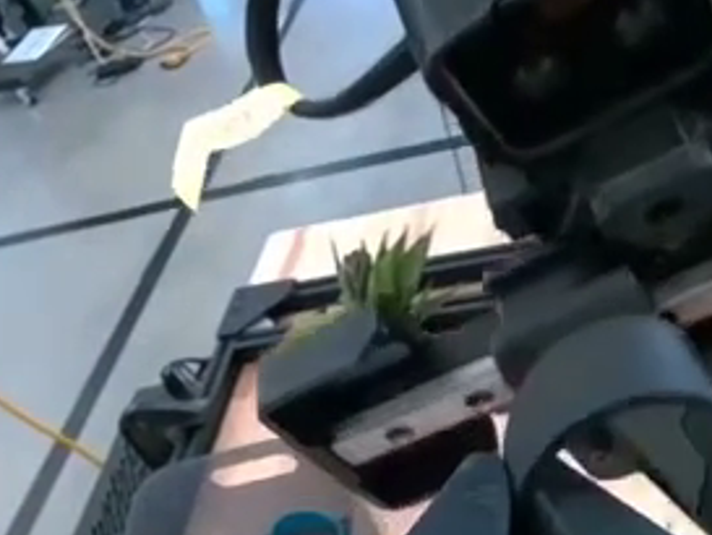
How far from the camera would you say the spot at pixel column 157, row 298 is?

Approximately 2.50 m.

At what distance from the camera does the spot at pixel column 335, row 76 appear?

Close to 3.22 m.

When you look at this picture and think about how far things are from the camera, which would you say is nearer, the spot at pixel column 708, row 14 or the spot at pixel column 79, row 74?

That would be the spot at pixel column 708, row 14.

